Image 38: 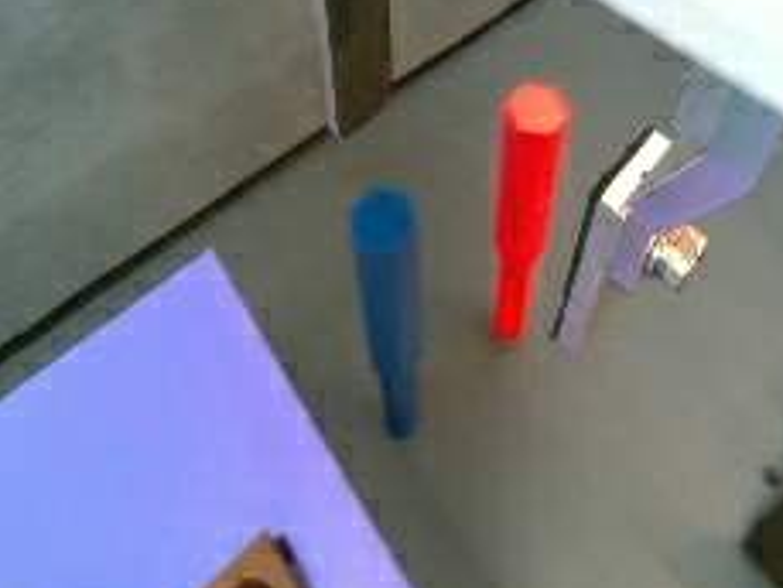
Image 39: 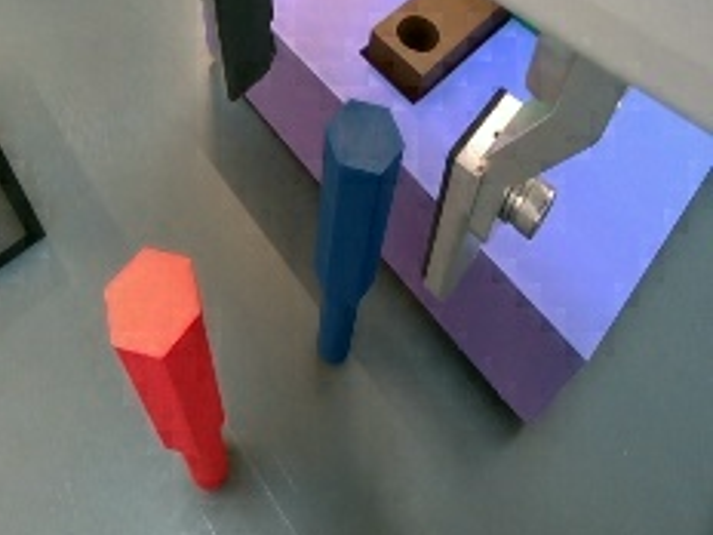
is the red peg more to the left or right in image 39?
Left.
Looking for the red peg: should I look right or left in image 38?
Right.
